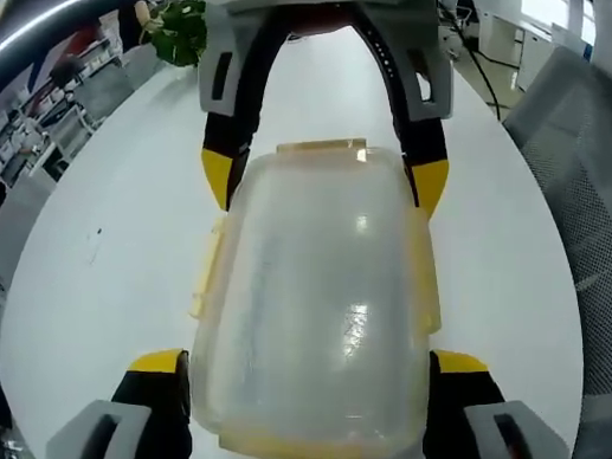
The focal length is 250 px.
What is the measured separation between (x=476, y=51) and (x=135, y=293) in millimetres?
3983

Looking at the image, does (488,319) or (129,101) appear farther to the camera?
(129,101)

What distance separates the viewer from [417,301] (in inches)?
5.02

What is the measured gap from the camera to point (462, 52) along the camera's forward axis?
2205 mm

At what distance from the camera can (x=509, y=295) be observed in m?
0.144

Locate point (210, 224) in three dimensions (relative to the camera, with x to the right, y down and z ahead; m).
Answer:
(-0.098, -0.006, 0.243)

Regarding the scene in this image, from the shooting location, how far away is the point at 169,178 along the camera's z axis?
311mm

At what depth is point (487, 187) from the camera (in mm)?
202

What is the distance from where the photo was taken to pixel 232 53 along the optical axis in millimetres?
97

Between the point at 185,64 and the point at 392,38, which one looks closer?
the point at 392,38

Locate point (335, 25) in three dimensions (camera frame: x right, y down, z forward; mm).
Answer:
(13, -101, 93)

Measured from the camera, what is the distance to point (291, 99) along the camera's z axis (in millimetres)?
358

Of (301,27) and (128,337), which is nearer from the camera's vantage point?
(301,27)

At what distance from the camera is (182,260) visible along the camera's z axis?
0.739ft

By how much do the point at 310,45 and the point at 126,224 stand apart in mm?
611

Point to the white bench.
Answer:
(100,282)

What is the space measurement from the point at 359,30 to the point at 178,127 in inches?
16.94

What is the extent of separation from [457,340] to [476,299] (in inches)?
1.38
